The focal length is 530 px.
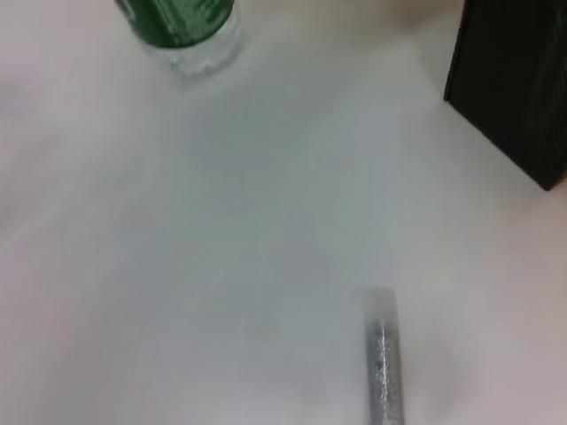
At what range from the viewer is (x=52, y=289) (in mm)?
275

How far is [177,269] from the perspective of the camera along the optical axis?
27.0 centimetres

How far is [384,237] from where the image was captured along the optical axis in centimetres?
26.2

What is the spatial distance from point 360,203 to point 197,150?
94 millimetres

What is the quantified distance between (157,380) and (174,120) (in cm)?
13.9

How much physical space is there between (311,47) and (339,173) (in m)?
0.081

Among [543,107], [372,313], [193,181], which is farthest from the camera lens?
[193,181]

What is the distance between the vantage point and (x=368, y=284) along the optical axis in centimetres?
25.5

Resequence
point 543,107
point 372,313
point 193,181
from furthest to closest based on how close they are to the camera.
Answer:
1. point 193,181
2. point 372,313
3. point 543,107

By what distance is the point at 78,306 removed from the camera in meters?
0.270

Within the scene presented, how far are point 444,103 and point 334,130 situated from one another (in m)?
0.059

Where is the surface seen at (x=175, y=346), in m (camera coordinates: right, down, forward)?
(-0.054, 0.063, 0.256)

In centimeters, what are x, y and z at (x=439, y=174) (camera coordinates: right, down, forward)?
(7.5, -2.0, 27.0)

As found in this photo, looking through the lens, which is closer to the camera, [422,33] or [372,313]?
[372,313]

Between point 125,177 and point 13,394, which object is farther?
point 125,177

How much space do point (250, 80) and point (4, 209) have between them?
0.152 metres

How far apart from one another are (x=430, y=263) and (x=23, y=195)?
0.219 meters

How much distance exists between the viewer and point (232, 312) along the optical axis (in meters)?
0.259

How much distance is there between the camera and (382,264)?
0.258 metres

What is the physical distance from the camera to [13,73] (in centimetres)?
32.9

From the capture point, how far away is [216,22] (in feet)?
0.913

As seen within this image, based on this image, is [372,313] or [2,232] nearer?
[372,313]

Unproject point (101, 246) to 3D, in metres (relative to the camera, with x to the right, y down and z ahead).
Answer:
(-0.098, 0.017, 0.280)
